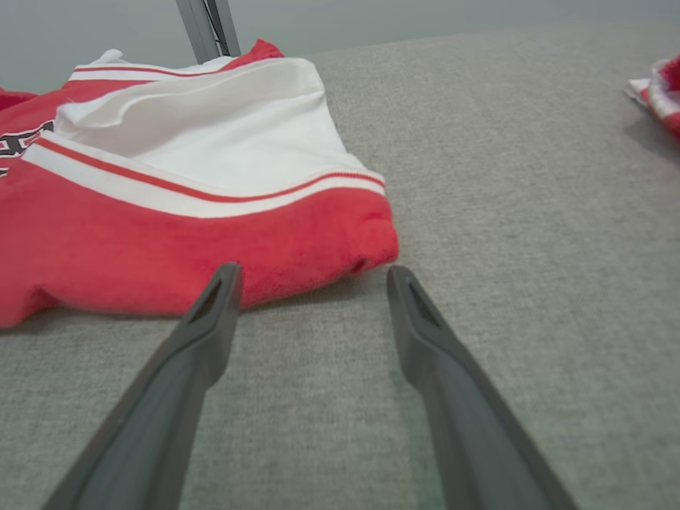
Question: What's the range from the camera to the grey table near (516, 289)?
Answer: The camera sees the grey table near (516, 289) at a depth of 117 millimeters.

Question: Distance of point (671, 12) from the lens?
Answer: The distance from the camera to point (671, 12) is 546 millimeters.

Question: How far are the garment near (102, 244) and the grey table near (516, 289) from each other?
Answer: Measured in 3D, the distance from the garment near (102, 244) to the grey table near (516, 289) is 136 millimeters.

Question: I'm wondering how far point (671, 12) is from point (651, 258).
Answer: Straight-line distance, point (651, 258) to point (671, 12): 680 millimeters.

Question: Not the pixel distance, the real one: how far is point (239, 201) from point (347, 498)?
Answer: Between point (239, 201) and point (347, 498), the distance is 97 millimeters.

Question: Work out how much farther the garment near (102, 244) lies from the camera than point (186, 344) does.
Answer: Along the optical axis, the garment near (102, 244) is offset behind point (186, 344) by 46 millimeters.

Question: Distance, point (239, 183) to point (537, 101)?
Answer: The distance from point (239, 183) to point (537, 101) is 159 millimeters.

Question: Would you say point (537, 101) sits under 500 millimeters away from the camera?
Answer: Yes

